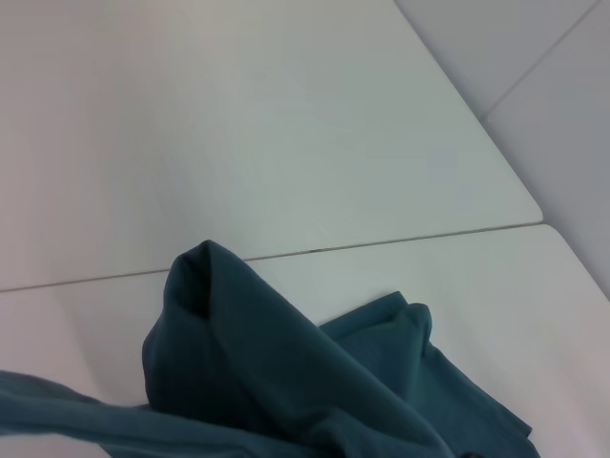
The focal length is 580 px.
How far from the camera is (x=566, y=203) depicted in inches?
34.03

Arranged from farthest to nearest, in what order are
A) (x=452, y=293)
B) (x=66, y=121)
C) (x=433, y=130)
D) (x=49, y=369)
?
1. (x=433, y=130)
2. (x=452, y=293)
3. (x=66, y=121)
4. (x=49, y=369)

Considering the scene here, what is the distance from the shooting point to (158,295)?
452mm

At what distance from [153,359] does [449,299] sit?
0.35 metres

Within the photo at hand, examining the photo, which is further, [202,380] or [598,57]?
[598,57]

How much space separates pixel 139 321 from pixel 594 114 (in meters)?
0.69

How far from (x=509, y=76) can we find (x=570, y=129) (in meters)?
0.13

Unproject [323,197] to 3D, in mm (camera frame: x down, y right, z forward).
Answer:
(-38, 27, 629)

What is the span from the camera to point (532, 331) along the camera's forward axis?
2.234 ft

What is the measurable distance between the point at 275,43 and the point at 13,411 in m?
0.57

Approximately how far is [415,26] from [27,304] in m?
0.85

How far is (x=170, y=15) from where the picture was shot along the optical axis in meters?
0.68

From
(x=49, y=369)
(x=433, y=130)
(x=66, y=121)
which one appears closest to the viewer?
(x=49, y=369)

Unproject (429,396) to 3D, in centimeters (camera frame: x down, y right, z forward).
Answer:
(14.9, 11.8, 52.8)

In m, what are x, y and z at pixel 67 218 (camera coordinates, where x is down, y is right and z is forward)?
(-0.011, -0.179, 0.452)

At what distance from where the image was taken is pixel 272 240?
1.803 feet

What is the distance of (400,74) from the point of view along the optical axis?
908 millimetres

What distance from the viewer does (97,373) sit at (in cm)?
39.3

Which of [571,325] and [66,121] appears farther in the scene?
[571,325]

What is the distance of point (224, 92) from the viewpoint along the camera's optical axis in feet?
2.13

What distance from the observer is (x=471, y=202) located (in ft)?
2.58

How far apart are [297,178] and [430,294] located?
0.620 ft
